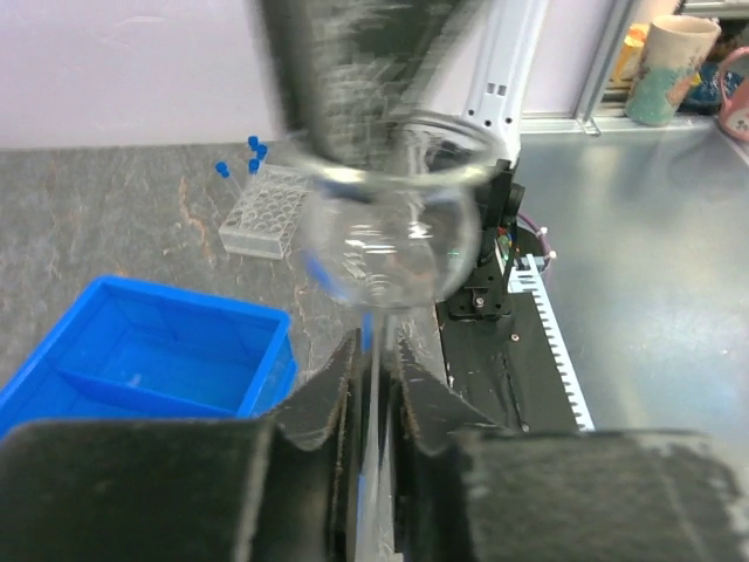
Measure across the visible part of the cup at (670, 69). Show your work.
True size ≈ 8.6 cm
Opposite edges: (643, 54), (692, 81)
Apparent size = sqrt((692 - 643)^2 + (81 - 54)^2) = 56 px
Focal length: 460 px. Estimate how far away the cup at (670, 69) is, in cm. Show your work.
Distance = focal length * true size / apparent size = 460 * 8.6 / 56 = 70.6 cm
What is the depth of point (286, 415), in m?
0.082
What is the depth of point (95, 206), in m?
0.620
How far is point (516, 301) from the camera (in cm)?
51.7
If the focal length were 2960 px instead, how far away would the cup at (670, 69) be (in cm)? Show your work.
Distance = focal length * true size / apparent size = 2960 * 8.6 / 56 = 454.6 cm
